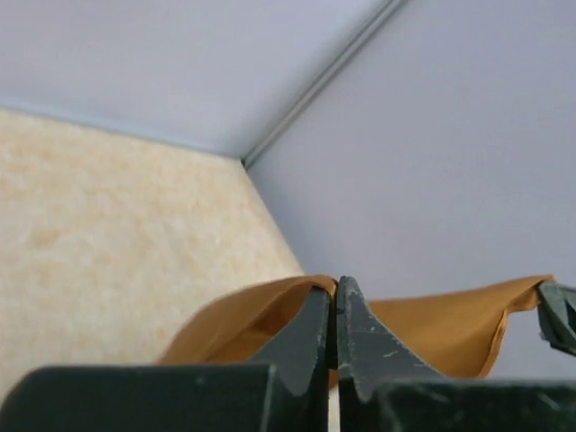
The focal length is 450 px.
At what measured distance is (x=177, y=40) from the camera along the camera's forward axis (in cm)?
84.9

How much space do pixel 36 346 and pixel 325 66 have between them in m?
0.839

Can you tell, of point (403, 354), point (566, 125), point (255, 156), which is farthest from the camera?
point (255, 156)

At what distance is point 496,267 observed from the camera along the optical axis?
844 mm

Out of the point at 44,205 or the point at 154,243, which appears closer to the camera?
the point at 44,205

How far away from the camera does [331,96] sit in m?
1.104

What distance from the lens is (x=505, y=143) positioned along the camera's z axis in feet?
2.769

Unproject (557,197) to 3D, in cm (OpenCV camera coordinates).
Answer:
(49.7, -3.4, 78.1)

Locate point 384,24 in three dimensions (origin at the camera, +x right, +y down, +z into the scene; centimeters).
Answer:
(22.1, -43.7, 102.0)

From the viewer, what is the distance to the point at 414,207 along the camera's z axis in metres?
0.954

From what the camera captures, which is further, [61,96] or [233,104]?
[233,104]

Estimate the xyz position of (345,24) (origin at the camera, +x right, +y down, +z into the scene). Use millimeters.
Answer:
(132, -430, 1015)

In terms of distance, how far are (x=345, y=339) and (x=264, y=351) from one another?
1.7 centimetres

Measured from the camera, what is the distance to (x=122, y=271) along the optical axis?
709mm

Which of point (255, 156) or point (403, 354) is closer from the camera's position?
point (403, 354)

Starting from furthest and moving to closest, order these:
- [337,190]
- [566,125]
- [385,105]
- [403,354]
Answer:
[337,190], [385,105], [566,125], [403,354]

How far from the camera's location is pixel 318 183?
111.1 cm

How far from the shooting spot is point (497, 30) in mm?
862

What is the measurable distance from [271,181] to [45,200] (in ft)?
1.953

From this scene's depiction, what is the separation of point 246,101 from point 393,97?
33.7 centimetres

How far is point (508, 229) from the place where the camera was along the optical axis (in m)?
0.833

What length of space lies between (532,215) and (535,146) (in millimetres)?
131

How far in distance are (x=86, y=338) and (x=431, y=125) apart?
0.746 metres
